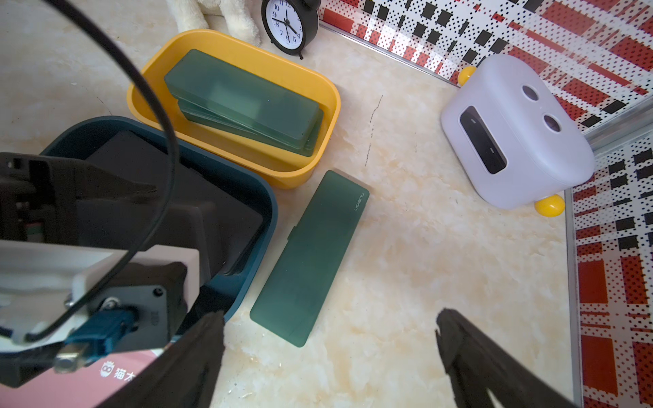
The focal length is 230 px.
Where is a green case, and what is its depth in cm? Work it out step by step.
Location: (286, 308)
Endpoints: (286, 244), (337, 270)
Size in the image = sqrt((337 - 286)^2 + (270 - 244)^2) = 57 px
Real size ≈ 6.9 cm
Depth = focal length * real size / size in the image = 230 * 6.9 / 57 = 27.8 cm
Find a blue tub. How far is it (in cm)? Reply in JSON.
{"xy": [82, 139], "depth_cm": 25.9}
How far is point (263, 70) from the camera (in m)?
0.344
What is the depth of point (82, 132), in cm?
25.6
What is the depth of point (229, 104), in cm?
30.4
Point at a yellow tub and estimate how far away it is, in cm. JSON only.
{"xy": [246, 150], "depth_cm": 34.2}
